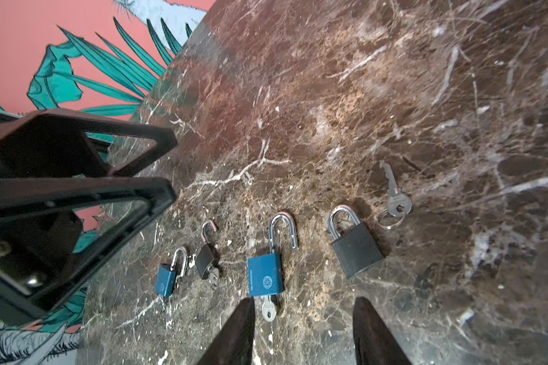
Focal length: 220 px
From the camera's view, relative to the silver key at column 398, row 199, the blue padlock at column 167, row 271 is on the left.
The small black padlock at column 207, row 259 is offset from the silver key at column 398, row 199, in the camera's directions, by 18.8cm left, 7.9cm down and 11.7cm forward.
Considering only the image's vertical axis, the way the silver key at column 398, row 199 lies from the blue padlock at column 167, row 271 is up.
